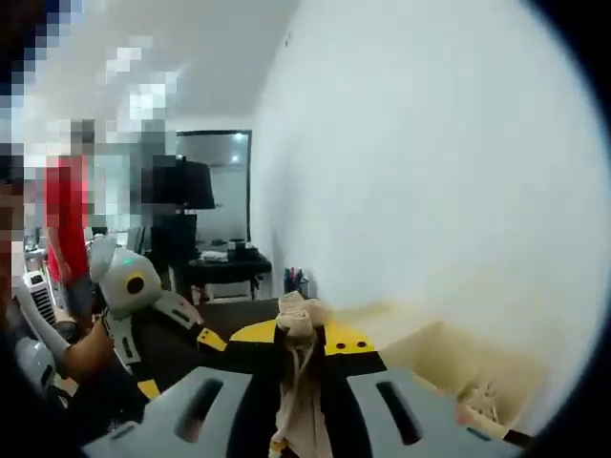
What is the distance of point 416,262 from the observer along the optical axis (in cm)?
30.4

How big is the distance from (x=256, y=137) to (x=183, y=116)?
1088 millimetres

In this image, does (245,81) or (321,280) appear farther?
(245,81)

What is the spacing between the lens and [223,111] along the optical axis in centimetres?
205.4

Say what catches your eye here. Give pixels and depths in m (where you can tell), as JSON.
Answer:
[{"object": "drawer", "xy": [458, 368]}, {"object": "dark monitor", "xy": [191, 185], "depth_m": 1.145}, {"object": "pen cup", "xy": [300, 286], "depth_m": 0.675}]

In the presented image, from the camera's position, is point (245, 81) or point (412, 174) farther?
point (245, 81)

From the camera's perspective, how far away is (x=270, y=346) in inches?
3.00

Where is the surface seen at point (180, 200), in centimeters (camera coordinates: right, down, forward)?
(-73.9, -17.0, 105.2)

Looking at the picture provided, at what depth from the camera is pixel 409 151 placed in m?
0.304

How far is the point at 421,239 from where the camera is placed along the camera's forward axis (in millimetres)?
295

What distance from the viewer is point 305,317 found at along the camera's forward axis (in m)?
0.106

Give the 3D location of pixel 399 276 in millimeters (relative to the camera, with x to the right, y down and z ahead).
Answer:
(180, 89, 342)

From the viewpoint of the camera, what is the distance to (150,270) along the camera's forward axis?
16.4cm

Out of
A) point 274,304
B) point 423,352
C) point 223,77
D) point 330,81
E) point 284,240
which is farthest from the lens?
point 223,77

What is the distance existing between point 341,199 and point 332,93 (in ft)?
1.145

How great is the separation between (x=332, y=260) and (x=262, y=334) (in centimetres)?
51.5

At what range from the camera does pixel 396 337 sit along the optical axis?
0.228 meters

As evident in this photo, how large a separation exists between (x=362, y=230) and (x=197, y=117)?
262.1cm
